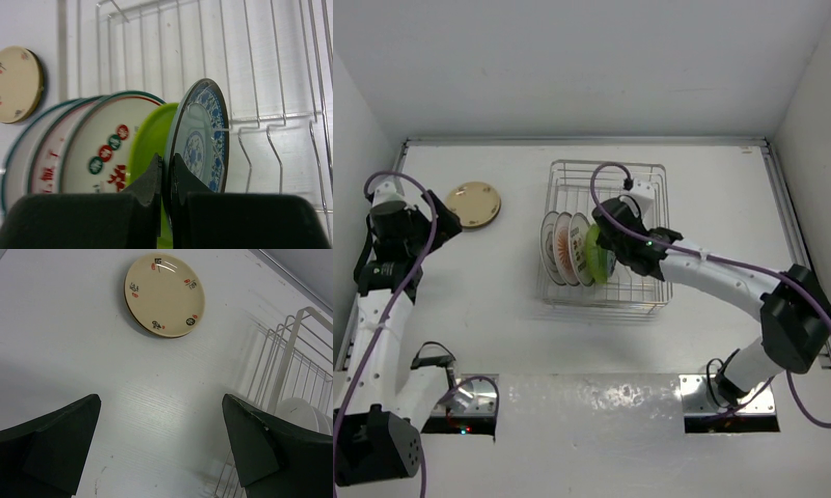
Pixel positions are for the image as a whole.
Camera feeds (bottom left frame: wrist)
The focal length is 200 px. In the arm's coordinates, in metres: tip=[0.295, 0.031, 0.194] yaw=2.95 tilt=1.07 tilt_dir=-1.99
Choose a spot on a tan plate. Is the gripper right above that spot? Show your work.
Tan plate: at (165, 294)
Going straight down, the gripper lands at: (118, 402)
Gap right in the picture ≈ 0.074 m
Gap up in the picture ≈ 0.193 m
Picture right, in the arm's axes = (cos(yaw), sin(yaw)) = (cos(2.95), sin(2.95)) = (-0.982, 0.190)
Picture up, in the arm's axes = (-sin(yaw), cos(yaw)) = (-0.190, -0.982)
Move = gap right · picture right + gap up · picture up = 0.074 · (-0.982, 0.190) + 0.193 · (-0.190, -0.982) = (-0.109, -0.175) m
Goal = tip + move = (0.295, 0.031) + (-0.109, -0.175) = (0.186, -0.144) m
Distance to move = √((-0.109)² + (-0.175)²) = 0.206 m
Lined up (within 0.02 m)? 0.206 ≥ 0.02, so no
